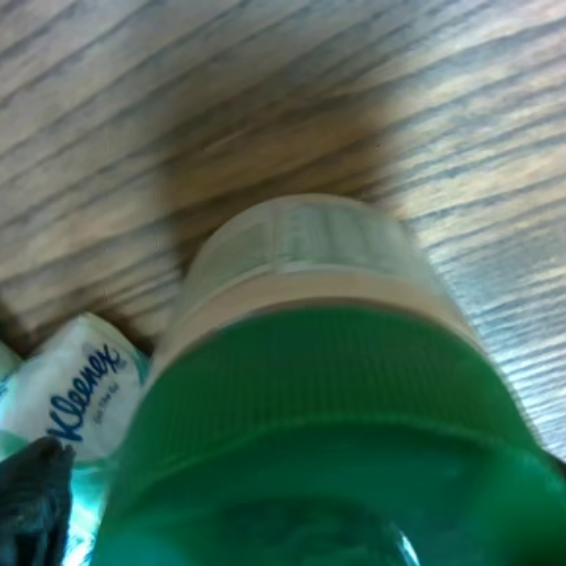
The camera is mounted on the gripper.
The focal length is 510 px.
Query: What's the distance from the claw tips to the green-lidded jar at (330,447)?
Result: Approximately 4.3 cm.
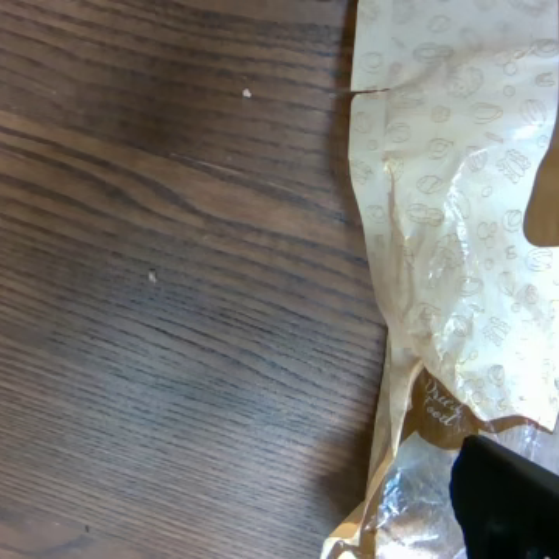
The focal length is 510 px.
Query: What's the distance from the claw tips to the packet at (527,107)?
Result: Approximately 10.4 cm.
